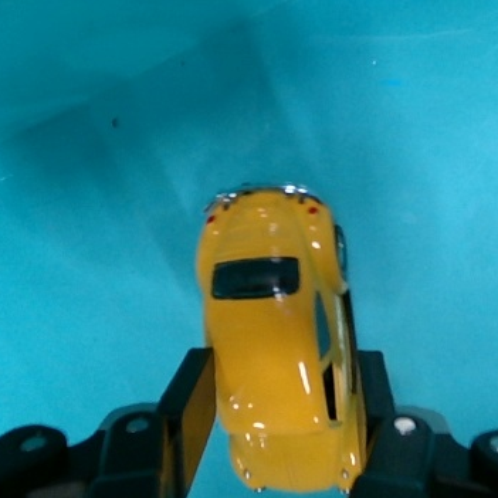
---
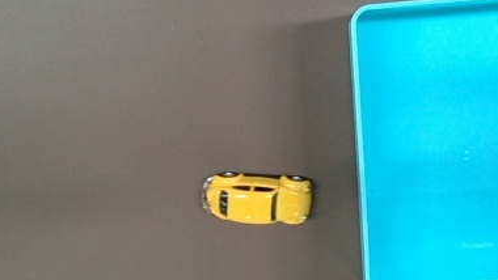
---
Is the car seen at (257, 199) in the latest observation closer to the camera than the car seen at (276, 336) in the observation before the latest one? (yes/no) no
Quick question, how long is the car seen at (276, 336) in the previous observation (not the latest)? 8.5 cm
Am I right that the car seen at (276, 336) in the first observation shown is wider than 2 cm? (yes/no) yes
